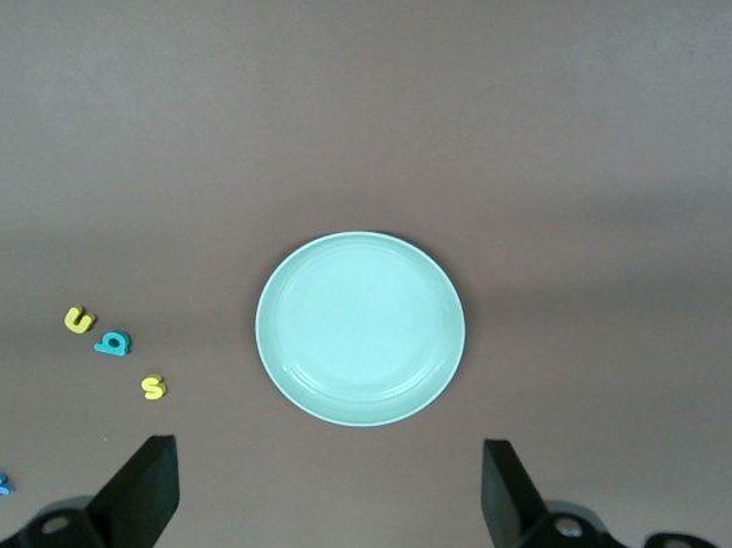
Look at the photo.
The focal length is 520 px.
1. The blue plate at 361,316 closer than 9 inches to the fingertips? (Y/N)
N
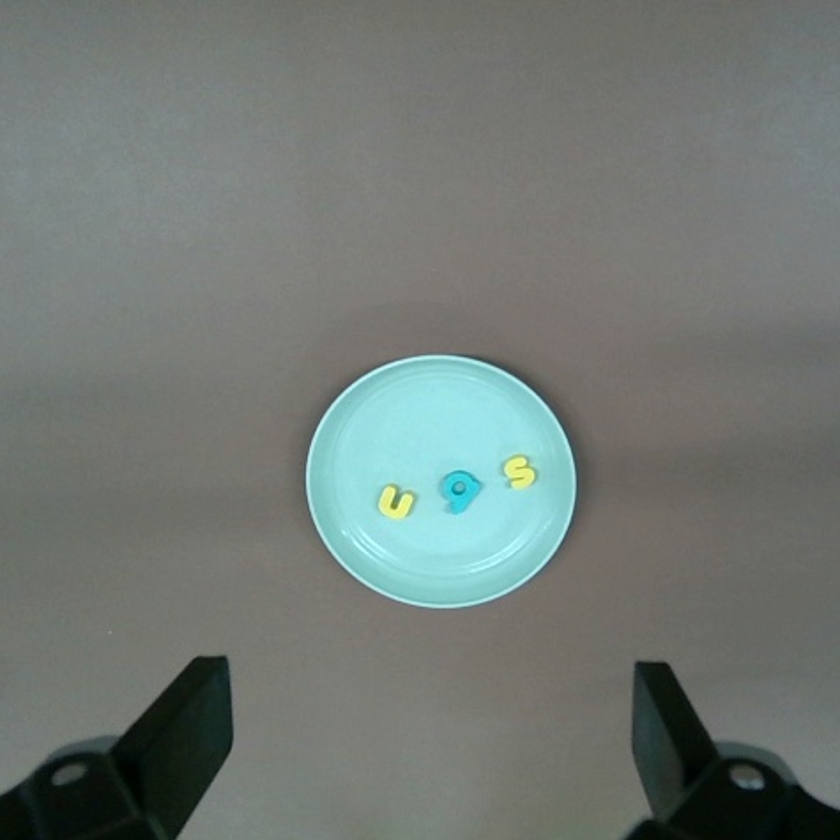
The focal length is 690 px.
2. The blue plate at 441,481 closer than 34 inches to the fingertips? (Y/N)
Y
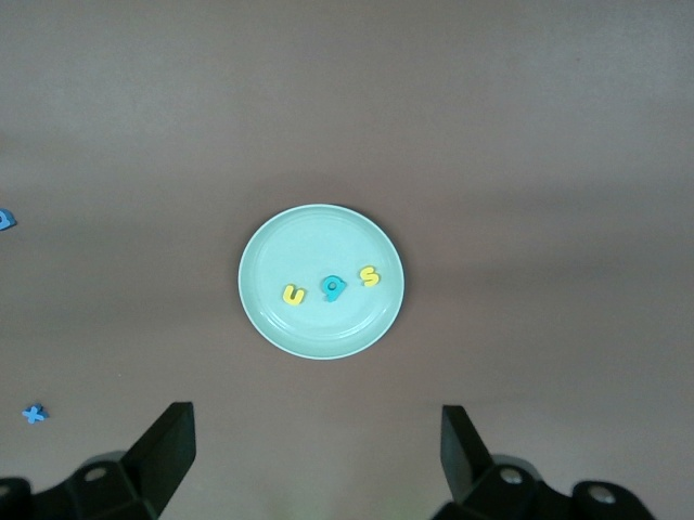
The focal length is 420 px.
3. The blue plate at 321,276 closer than 30 inches to the fingertips? (Y/N)
Y
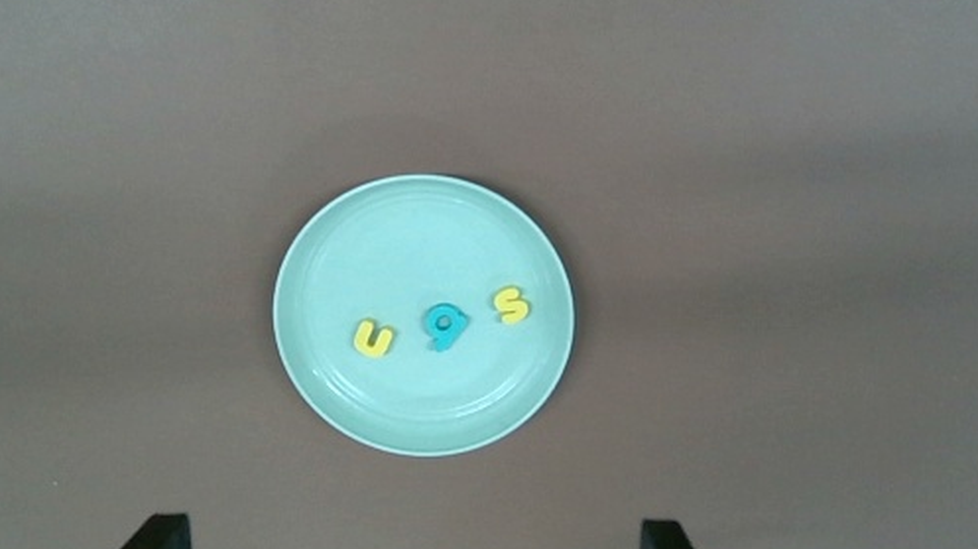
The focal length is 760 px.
4. The blue plate at 422,309 closer than 7 inches to the fingertips? (Y/N)
N
